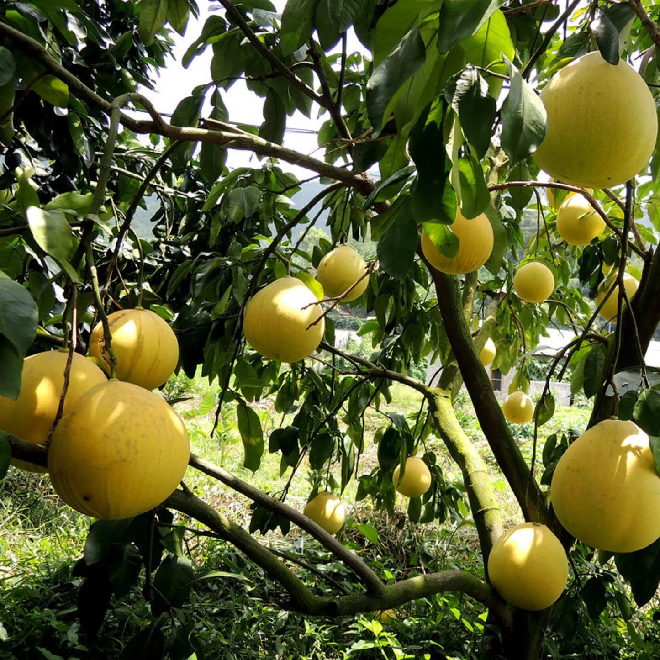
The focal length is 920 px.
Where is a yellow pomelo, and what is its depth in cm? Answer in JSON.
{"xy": [118, 451], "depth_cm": 104.1}
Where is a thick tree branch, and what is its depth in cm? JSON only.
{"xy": [486, 399], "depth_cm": 197.9}
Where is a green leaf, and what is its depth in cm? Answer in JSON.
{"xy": [431, 167], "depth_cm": 101.5}
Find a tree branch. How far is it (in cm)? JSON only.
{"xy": [296, 519], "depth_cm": 163.7}
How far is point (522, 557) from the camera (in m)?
1.654
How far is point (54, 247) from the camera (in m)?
0.994
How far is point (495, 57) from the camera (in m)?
1.035
